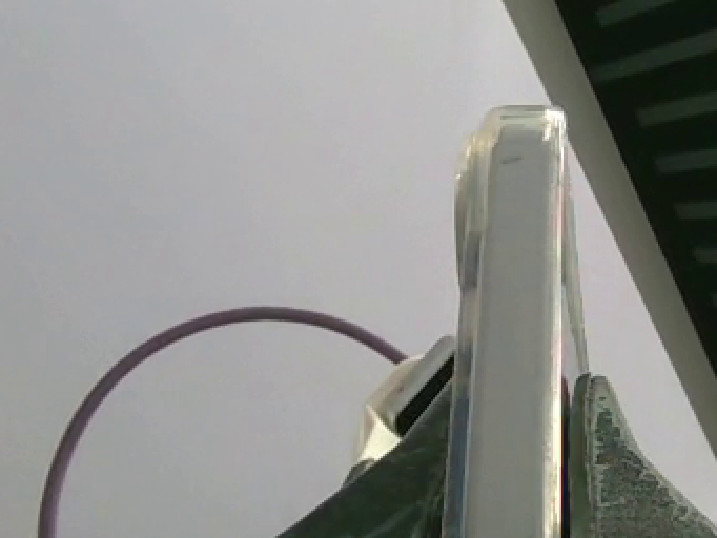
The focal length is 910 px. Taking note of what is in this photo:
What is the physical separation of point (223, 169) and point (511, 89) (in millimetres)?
277

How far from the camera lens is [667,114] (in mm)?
2738

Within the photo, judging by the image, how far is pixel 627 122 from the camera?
2916mm

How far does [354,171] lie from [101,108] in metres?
0.198

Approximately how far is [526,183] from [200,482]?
68.6 centimetres

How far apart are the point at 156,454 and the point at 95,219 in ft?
0.602

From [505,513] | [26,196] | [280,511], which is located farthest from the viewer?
[280,511]

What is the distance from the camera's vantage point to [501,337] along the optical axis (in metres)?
0.096

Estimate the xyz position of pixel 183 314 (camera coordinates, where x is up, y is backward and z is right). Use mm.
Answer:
(-34, -754, -129)

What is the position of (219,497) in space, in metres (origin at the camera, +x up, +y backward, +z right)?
(-0.178, -0.759, -0.102)

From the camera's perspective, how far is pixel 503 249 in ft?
0.332

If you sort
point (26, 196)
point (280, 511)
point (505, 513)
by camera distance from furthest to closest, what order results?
point (280, 511) > point (26, 196) > point (505, 513)

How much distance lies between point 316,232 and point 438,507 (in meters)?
0.701

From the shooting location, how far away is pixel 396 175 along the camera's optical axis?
811 millimetres

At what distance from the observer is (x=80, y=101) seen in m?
0.737

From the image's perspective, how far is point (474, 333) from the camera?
0.097 m

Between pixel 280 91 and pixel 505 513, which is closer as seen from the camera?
pixel 505 513

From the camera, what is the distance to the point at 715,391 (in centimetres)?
307.4

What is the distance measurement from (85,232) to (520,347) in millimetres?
676

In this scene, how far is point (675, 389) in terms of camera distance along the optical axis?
0.901 m

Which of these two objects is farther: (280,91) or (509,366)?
(280,91)

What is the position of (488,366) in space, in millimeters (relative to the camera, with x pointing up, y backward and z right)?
(-10, -94, 14)
